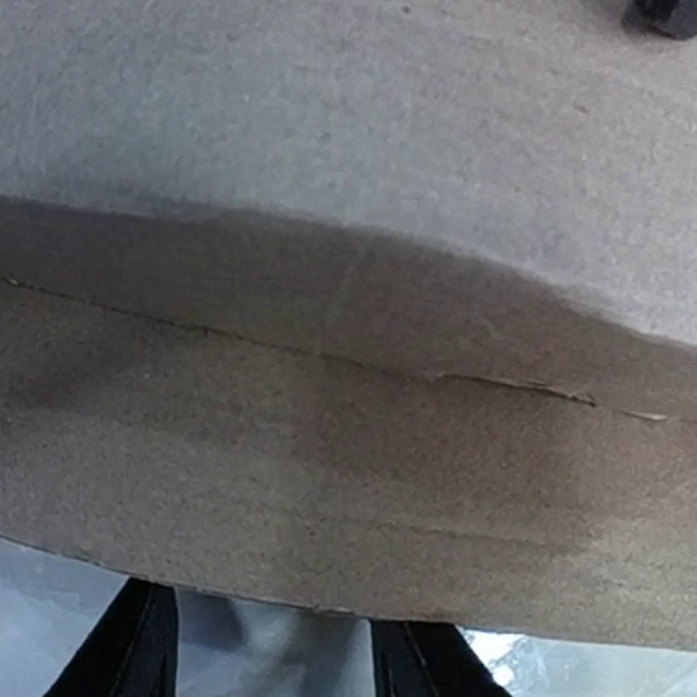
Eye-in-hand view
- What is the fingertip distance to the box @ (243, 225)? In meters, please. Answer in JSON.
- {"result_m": 0.064}
